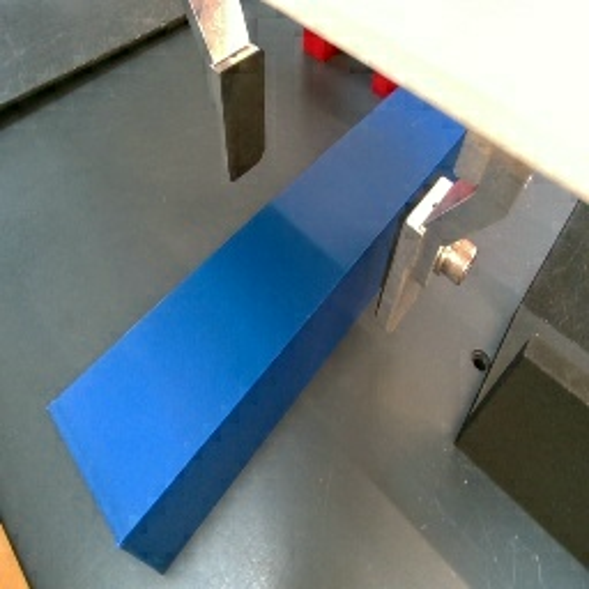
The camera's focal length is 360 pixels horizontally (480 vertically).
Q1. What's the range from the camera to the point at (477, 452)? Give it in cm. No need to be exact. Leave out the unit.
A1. 12

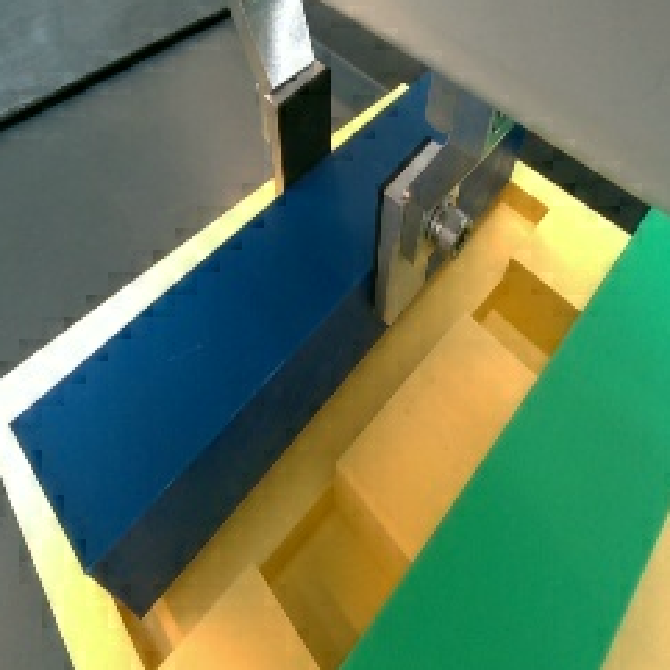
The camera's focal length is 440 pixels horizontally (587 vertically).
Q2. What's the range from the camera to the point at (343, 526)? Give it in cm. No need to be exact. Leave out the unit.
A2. 15

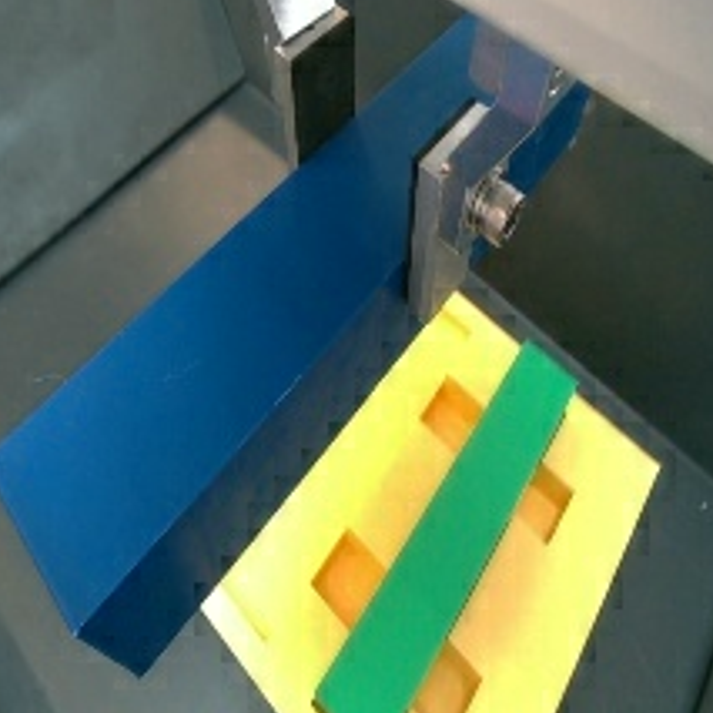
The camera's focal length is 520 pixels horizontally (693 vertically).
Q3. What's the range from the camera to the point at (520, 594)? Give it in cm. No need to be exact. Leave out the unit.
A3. 29

